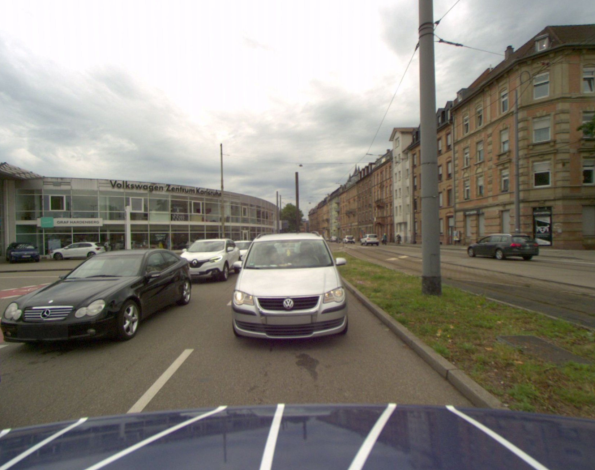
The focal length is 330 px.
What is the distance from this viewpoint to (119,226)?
31503mm

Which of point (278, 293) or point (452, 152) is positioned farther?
point (452, 152)

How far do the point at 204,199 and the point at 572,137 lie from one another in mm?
33780

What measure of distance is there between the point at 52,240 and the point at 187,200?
12.7 metres

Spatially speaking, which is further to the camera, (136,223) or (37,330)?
(136,223)

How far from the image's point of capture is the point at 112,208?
31.3 metres

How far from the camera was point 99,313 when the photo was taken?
4430mm

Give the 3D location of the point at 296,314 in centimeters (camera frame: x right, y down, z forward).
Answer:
(-3, 108, 445)

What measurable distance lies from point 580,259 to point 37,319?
82.5 feet

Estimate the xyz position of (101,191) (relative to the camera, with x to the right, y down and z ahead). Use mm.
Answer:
(-18571, -4054, 30161)

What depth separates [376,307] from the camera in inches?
279

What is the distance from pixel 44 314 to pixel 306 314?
3.67 metres

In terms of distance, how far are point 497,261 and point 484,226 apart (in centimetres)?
1628

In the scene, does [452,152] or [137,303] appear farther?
[452,152]

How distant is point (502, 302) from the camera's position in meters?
7.98

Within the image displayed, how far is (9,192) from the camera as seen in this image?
27180 mm

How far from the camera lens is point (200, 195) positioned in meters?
36.4

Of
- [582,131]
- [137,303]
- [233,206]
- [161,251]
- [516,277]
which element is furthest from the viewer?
[233,206]

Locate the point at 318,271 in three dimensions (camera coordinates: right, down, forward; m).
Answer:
(0.39, 0.74, 6.55)

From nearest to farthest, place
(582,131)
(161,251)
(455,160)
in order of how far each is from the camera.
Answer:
1. (582,131)
2. (161,251)
3. (455,160)

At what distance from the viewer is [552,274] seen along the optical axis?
514 inches

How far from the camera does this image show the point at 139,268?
648 cm

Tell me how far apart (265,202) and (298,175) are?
10.1 m
